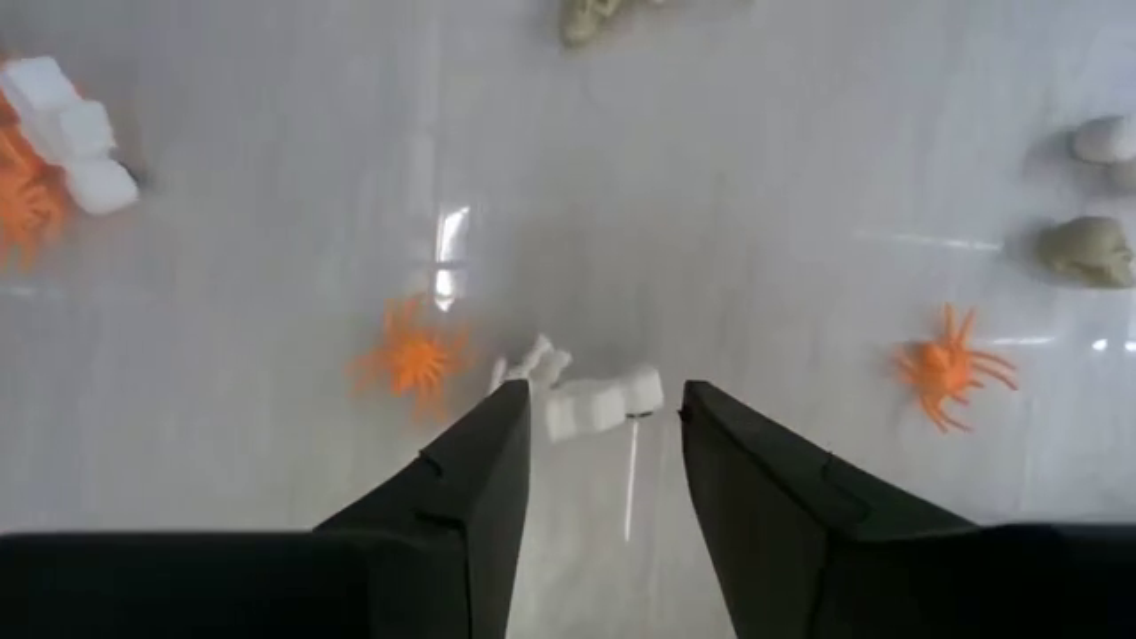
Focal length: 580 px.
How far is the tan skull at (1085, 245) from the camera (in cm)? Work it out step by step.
Actual span ≈ 1.9 cm
Edge pixels: (1085, 217), (1085, 284)
Apparent span = 284 − 217 = 67 px
Distance = focal length × actual span / apparent span = 580 × 1.9 / 67 = 16.4 cm
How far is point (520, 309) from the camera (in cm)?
15.6
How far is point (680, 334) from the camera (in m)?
0.159
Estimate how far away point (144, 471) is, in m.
0.154
